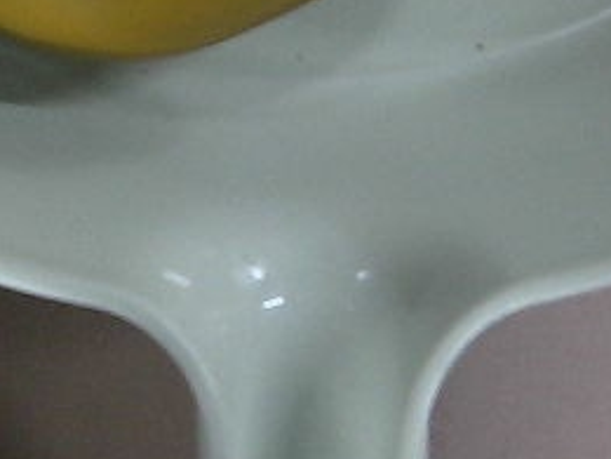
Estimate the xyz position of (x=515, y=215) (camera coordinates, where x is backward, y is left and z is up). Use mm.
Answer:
(-160, -30, 2)

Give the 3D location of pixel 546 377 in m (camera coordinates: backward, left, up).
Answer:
(-0.250, -0.053, -0.033)

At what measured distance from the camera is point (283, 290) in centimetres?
15.6

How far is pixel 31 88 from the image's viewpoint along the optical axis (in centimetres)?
17.5

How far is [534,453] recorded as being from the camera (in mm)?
259

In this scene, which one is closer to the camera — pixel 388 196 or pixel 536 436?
pixel 388 196

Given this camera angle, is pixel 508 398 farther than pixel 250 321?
Yes

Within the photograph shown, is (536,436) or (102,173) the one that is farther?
(536,436)

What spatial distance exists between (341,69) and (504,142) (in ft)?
0.11

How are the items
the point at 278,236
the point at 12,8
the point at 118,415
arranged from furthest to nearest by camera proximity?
the point at 118,415
the point at 278,236
the point at 12,8

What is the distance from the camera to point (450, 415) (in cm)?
25.2

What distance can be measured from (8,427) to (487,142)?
129 millimetres

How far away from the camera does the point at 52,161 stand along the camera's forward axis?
6.40 inches

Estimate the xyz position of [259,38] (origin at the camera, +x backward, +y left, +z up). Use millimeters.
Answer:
(-190, 8, 33)

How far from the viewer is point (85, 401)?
24.2 centimetres

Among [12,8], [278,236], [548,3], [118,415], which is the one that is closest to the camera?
[12,8]

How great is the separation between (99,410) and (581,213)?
5.06 inches

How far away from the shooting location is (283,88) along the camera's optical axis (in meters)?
0.19

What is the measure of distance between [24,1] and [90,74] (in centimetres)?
5.1

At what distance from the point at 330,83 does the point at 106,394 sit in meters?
0.09

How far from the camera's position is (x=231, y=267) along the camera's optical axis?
0.16m

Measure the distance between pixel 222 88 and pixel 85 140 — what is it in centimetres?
3.0

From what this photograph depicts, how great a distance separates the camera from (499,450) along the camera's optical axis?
0.26 metres
